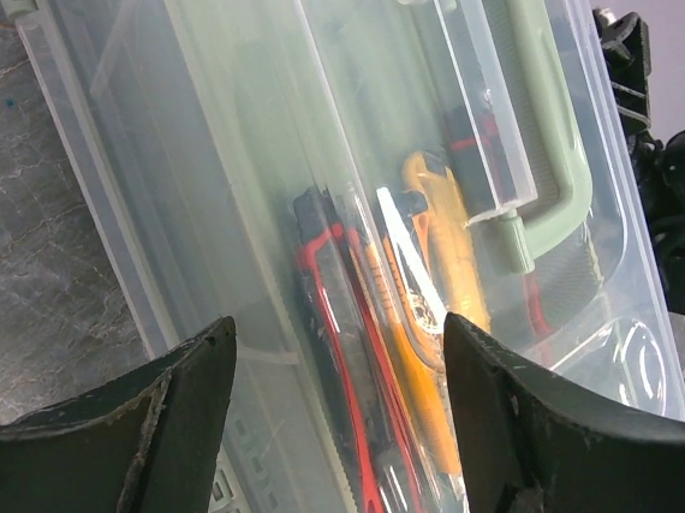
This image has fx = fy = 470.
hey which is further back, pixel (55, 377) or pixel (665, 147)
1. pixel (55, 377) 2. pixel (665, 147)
2. pixel (665, 147)
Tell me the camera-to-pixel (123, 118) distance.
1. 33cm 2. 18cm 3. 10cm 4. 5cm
2. 18cm
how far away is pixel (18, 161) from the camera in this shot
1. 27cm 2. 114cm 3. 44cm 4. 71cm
1. 27cm
